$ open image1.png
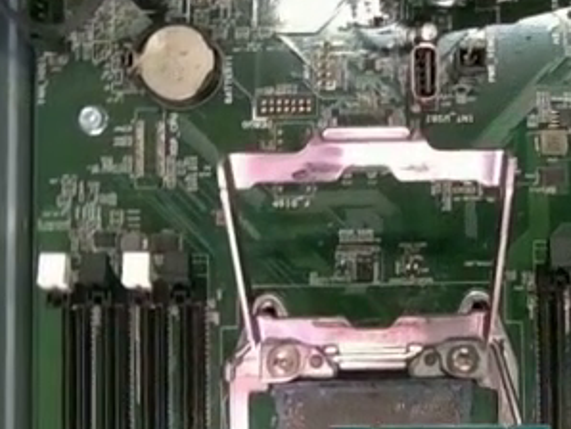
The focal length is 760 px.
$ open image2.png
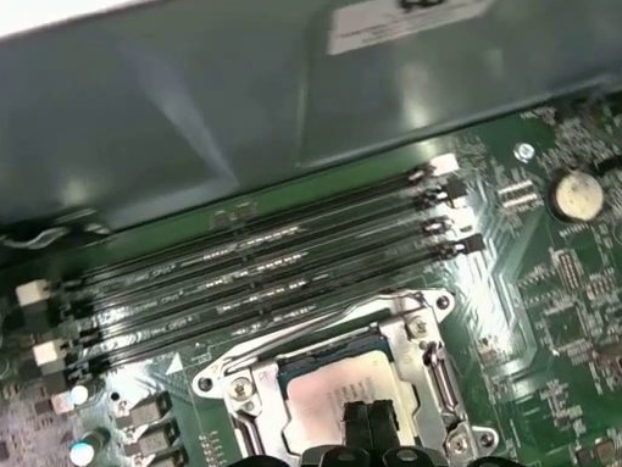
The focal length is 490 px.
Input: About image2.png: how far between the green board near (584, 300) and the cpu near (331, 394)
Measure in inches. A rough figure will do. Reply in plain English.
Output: Roughly 4 inches.
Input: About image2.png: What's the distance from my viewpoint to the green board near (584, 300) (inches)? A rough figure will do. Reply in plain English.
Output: Depth: 8 inches.
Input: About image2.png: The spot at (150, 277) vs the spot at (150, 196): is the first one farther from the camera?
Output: Yes.
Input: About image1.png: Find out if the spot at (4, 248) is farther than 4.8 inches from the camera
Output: Yes.
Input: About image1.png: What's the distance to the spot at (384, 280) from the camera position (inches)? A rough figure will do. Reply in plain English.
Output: It's 8 inches away.
